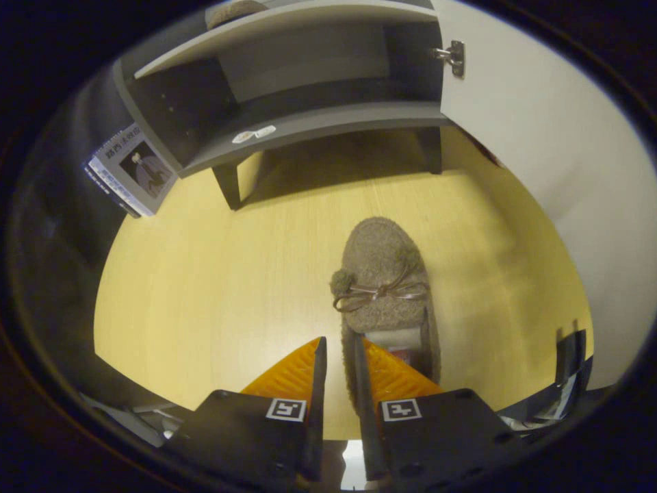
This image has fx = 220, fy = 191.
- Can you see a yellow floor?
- Yes
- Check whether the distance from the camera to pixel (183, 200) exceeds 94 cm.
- No
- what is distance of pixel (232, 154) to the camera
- Approximately 23.3 cm
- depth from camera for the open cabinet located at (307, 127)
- Approximately 22.2 cm
